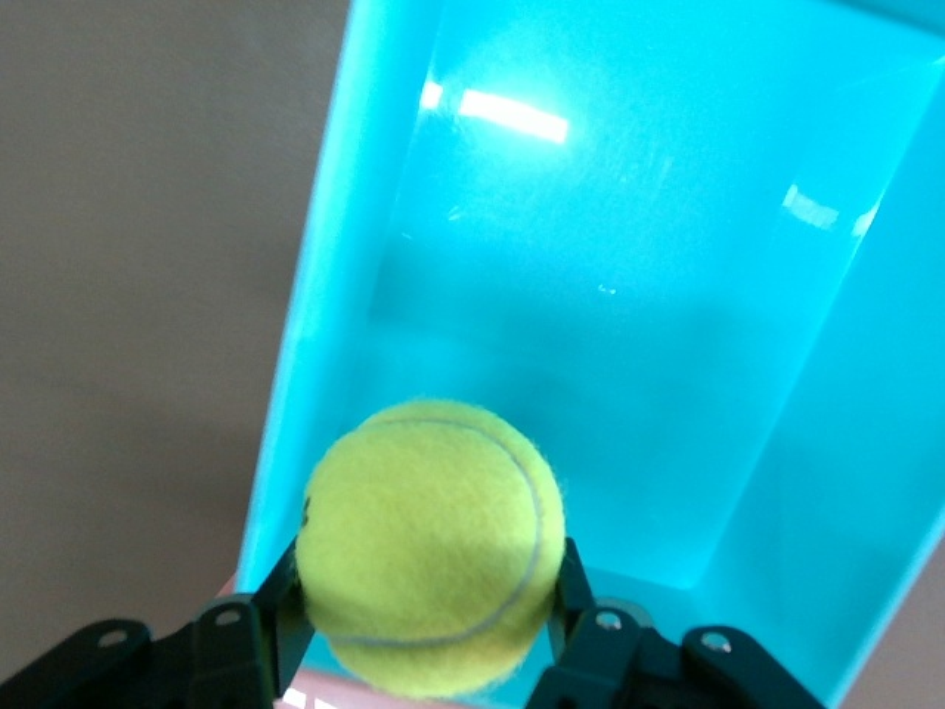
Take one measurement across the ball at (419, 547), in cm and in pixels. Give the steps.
Physical size ≈ 6.0 cm
Opposite edges: (303, 521), (556, 579)
Apparent size = √((556 − 303)² + (579 − 521)²) = 260 px
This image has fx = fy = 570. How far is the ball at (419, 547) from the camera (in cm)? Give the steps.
Distance from the camera = focal length × physical size / apparent size = 570 × 6.0 / 260 = 13.2 cm
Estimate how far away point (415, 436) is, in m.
0.140
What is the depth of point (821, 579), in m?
0.240
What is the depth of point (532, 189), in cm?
26.2
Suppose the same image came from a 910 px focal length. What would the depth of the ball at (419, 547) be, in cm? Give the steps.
Distance from the camera = focal length × physical size / apparent size = 910 × 6.0 / 260 = 21.0 cm
